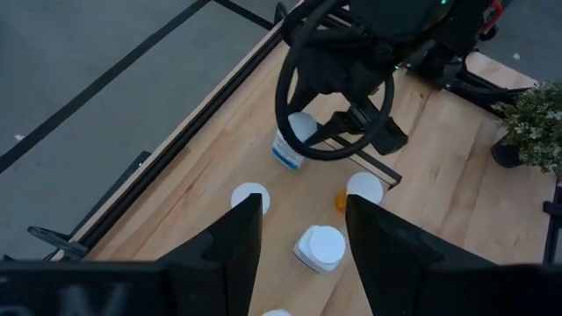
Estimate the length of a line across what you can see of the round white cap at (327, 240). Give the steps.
Physical size ≈ 3.7 cm
Edge pixels: (327, 226), (327, 263)
Size in pixels = 263 - 226 = 37 px
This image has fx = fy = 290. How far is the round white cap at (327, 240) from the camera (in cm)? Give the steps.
Depth = focal length · physical size / size in pixels = 290 · 3.7 / 37 = 29.0 cm
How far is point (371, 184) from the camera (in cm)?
35.1
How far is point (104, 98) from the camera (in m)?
1.541
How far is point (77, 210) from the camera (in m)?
1.294
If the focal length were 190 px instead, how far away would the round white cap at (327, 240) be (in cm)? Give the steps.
Depth = focal length · physical size / size in pixels = 190 · 3.7 / 37 = 19.0 cm
